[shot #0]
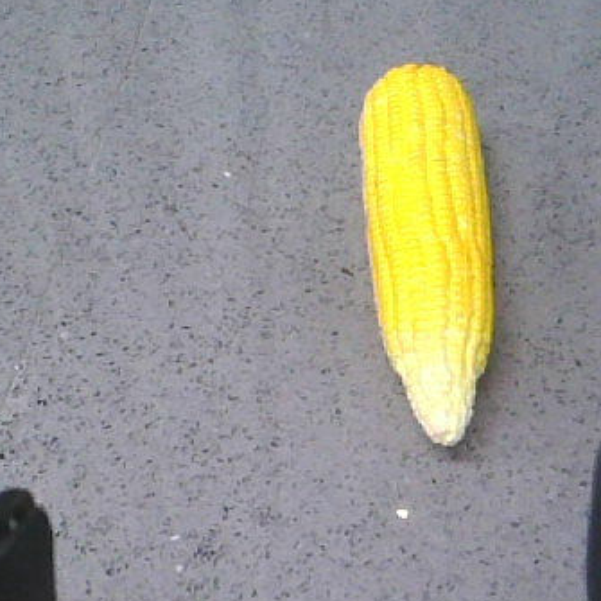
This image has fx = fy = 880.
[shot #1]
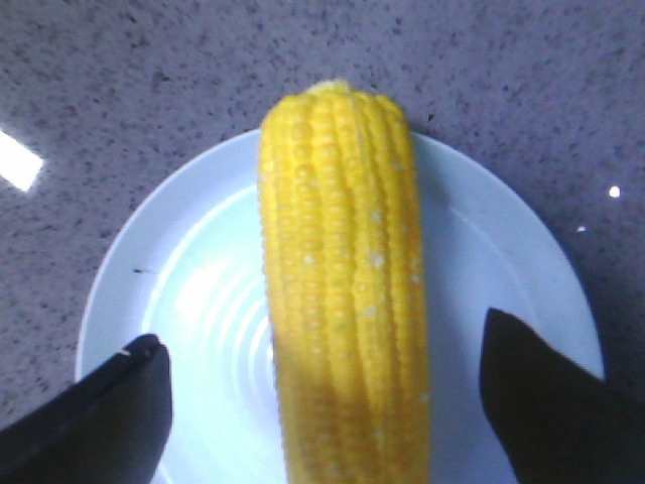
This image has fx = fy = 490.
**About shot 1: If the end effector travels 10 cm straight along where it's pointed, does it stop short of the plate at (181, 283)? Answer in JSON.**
{"value": false}

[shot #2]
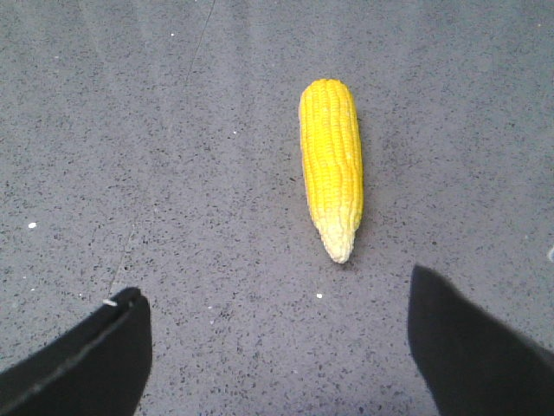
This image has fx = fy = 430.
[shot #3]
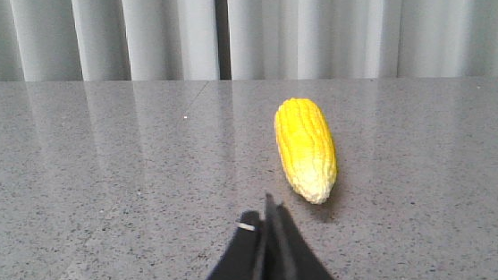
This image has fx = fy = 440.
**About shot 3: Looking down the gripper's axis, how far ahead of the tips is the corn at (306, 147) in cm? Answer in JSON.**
{"value_cm": 22.7}

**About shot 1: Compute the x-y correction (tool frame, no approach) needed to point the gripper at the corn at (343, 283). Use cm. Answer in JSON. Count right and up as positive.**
{"right_cm": 0.4, "up_cm": 0.7}

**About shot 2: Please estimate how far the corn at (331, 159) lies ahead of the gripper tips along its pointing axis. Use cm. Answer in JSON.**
{"value_cm": 22.0}

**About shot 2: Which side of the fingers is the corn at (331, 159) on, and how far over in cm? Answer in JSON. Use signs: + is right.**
{"right_cm": 3.9}

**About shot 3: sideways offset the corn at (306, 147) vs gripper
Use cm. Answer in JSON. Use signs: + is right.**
{"right_cm": 3.3}

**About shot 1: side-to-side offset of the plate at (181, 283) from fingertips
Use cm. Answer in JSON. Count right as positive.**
{"right_cm": -6.0}

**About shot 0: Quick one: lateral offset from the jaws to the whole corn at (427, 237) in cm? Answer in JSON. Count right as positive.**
{"right_cm": 3.9}

